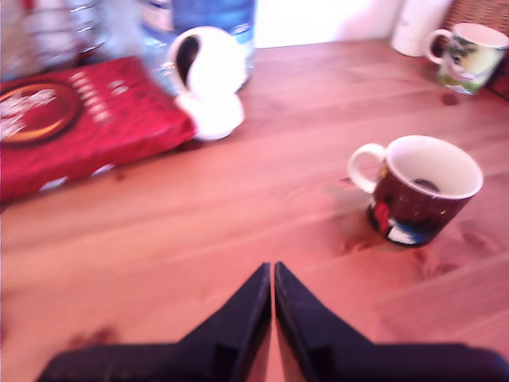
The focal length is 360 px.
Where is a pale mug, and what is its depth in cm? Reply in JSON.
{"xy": [469, 56], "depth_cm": 52.7}
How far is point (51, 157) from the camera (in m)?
0.332
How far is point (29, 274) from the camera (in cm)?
29.1
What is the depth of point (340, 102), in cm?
51.8
